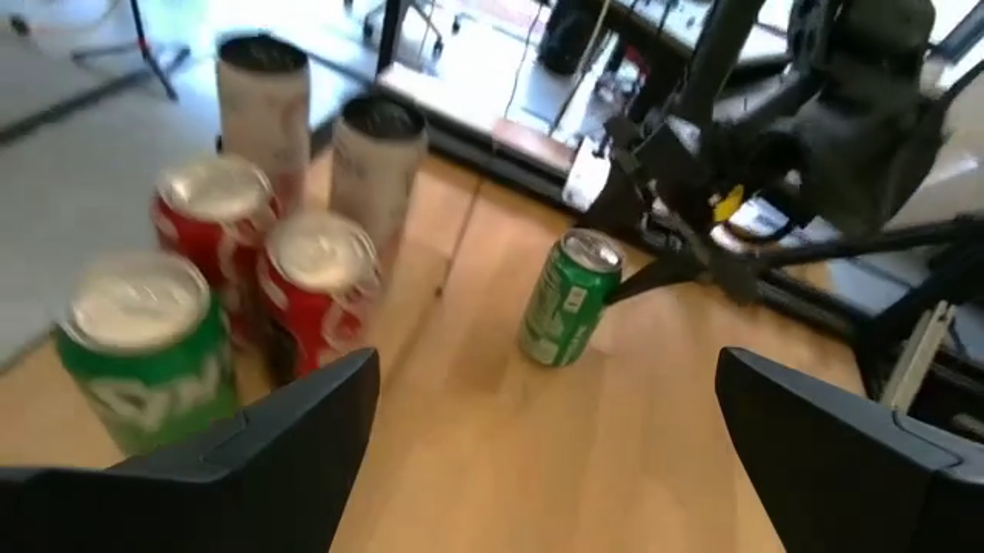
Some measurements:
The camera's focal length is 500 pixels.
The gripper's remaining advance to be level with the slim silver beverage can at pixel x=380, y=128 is 22.3 centimetres.
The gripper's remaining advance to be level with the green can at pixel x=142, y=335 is 9.2 centimetres.
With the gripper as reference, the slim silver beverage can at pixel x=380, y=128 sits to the left.
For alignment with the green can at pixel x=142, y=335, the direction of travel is left.
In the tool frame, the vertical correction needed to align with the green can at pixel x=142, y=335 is 3.8 centimetres down.
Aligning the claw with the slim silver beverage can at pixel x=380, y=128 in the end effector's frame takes 8.2 centimetres left and 4.0 centimetres up.
